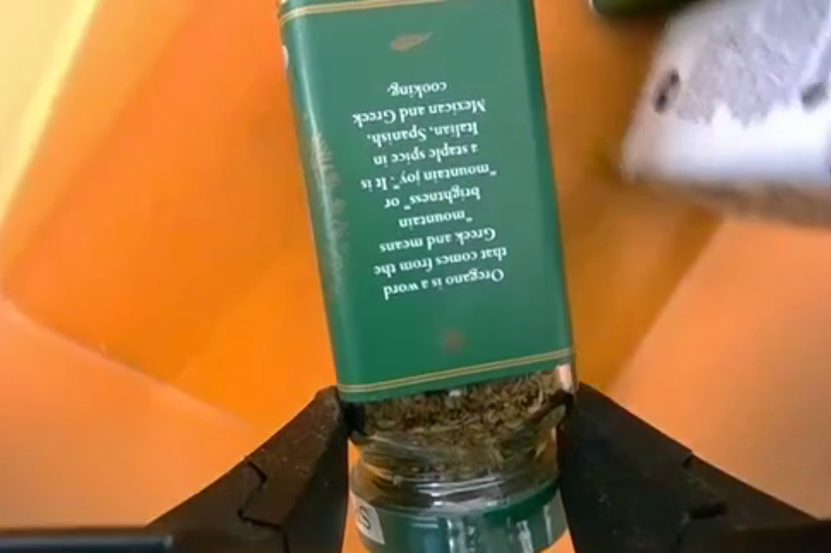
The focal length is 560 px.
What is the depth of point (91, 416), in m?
0.154
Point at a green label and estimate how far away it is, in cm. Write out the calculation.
Position in the image: (415, 74)
Edges: (310, 203), (551, 165)
Size in pixels = sqrt((551 - 310)^2 + (203 - 165)^2) = 244 px
Actual size ≈ 4.1 cm
Depth = focal length * actual size / size in pixels = 560 * 4.1 / 244 = 9.4 cm
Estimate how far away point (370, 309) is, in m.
0.091
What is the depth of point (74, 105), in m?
0.134
